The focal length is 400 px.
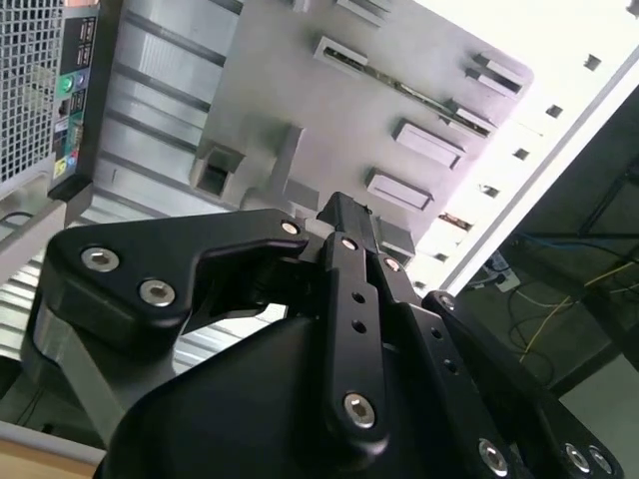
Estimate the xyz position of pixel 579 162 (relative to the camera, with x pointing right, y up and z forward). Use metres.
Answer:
(0.774, 0.220, 1.158)

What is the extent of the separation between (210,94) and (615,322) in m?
1.428

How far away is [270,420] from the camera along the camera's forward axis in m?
0.065

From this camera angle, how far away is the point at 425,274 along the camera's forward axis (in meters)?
0.405

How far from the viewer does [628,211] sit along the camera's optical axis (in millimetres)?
1214

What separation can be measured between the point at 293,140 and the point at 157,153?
132 mm

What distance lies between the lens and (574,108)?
312 millimetres

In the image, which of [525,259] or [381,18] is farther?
[525,259]

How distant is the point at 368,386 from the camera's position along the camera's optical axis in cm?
7.1

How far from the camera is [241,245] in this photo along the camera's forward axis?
3.89 inches

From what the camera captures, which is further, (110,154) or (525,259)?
(525,259)

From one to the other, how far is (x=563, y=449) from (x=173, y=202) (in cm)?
35.5

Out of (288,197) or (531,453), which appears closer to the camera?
(531,453)

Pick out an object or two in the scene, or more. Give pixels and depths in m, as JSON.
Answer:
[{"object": "narrow strip", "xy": [419, 96], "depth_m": 0.303}]

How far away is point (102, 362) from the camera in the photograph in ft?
0.224

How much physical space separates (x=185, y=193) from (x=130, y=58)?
4.66 inches

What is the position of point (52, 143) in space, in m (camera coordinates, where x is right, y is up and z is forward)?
(-0.193, 0.068, 0.285)

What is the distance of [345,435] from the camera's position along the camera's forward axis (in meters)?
0.060
